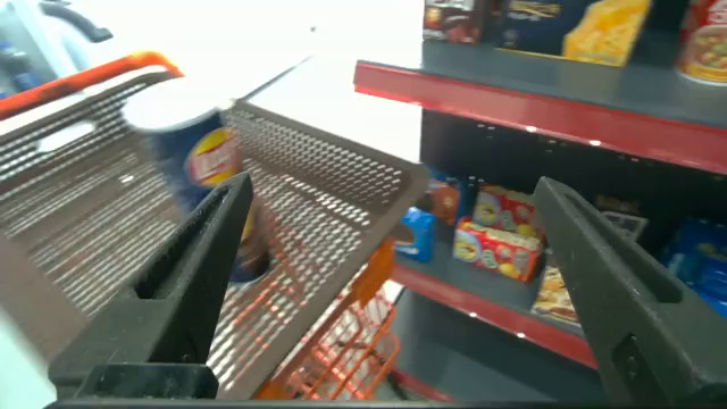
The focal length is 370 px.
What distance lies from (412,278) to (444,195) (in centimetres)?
17.9

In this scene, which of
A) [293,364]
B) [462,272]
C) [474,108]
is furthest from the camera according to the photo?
[462,272]

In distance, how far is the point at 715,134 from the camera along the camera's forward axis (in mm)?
348

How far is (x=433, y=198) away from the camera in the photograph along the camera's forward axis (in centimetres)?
76.3

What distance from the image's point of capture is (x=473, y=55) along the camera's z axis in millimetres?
501

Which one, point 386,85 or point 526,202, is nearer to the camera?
point 386,85

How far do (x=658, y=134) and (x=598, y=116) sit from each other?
0.057m

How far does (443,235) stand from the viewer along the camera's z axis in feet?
2.413

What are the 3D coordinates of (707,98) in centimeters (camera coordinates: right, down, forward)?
(37.3, -11.9, 39.7)

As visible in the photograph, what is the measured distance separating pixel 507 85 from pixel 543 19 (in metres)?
0.120

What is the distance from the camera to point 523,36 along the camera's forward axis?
485mm

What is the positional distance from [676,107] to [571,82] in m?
0.105

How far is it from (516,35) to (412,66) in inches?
5.79

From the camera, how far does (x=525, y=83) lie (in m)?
0.432

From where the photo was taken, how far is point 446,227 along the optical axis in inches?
29.45

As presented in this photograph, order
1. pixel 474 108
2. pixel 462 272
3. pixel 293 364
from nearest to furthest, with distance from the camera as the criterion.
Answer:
1. pixel 293 364
2. pixel 474 108
3. pixel 462 272

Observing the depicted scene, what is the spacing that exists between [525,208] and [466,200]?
0.362ft

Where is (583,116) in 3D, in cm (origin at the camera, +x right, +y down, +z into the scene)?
(23.6, -9.8, 39.4)

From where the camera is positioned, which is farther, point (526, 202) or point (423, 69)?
point (526, 202)

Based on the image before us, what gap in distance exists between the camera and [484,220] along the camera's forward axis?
754 mm

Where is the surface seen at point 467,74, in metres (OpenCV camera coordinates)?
(0.129, -0.165, 0.456)

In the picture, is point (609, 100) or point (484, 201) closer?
point (609, 100)

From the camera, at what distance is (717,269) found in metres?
0.517
